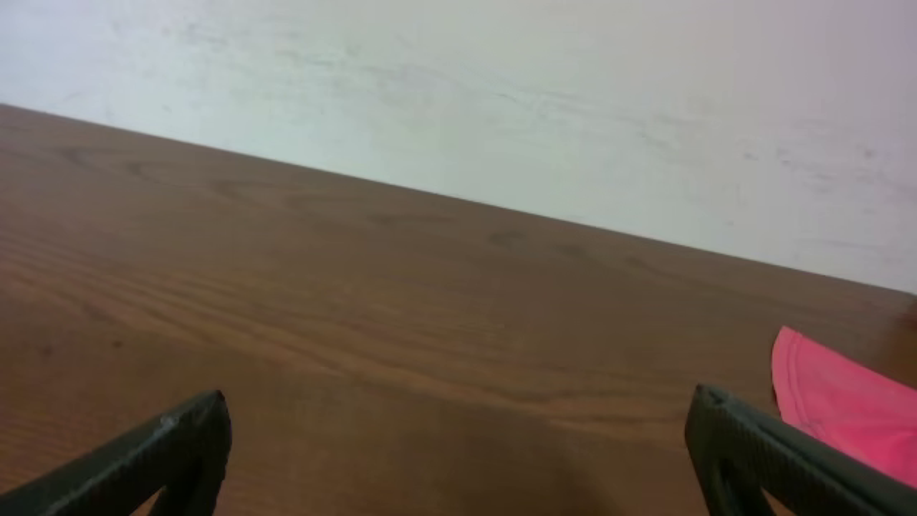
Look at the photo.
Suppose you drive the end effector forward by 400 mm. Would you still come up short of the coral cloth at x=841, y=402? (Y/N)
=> N.
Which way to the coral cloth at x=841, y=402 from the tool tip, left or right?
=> Right.
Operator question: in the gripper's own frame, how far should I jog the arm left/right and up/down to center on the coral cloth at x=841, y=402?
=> Right: 322 mm, then down: 200 mm.
